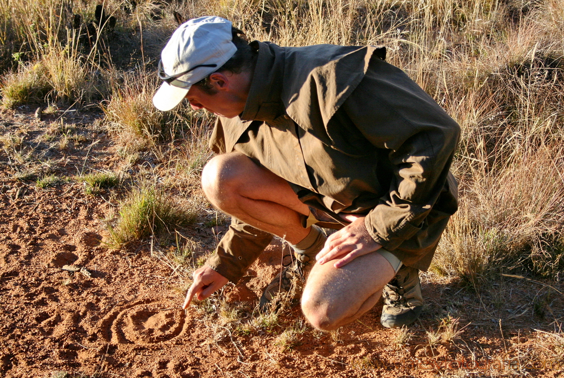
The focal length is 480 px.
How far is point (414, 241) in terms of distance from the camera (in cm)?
214

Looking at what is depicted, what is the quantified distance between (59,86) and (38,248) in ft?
7.22

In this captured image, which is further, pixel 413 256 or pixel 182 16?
pixel 182 16

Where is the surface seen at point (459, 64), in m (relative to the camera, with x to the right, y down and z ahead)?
(1.61, -1.13, 4.34)

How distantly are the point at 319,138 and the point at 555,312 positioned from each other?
65.6 inches

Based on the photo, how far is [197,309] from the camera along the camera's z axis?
2.72 m

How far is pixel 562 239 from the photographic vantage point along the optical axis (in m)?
2.86

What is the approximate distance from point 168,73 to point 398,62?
2981 millimetres

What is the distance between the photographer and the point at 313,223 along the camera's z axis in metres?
2.63

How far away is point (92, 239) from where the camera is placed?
10.9 feet

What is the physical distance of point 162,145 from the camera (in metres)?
4.35

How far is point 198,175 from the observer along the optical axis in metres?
3.95

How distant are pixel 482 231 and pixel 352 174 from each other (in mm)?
1300

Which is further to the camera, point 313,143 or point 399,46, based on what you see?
point 399,46

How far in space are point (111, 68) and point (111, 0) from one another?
1555 mm

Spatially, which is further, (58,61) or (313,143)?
(58,61)

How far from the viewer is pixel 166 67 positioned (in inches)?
82.4

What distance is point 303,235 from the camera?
8.68 feet

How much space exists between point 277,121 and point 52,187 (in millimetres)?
2441

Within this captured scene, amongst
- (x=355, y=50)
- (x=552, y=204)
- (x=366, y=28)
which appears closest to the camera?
(x=355, y=50)

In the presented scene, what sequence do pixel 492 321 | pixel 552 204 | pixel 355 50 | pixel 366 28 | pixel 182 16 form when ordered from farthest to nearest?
pixel 182 16
pixel 366 28
pixel 552 204
pixel 492 321
pixel 355 50

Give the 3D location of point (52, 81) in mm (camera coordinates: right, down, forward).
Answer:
(-2300, -1082, 4789)

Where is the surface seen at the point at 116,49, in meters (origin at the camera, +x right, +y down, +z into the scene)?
(-2.00, -1.68, 5.75)
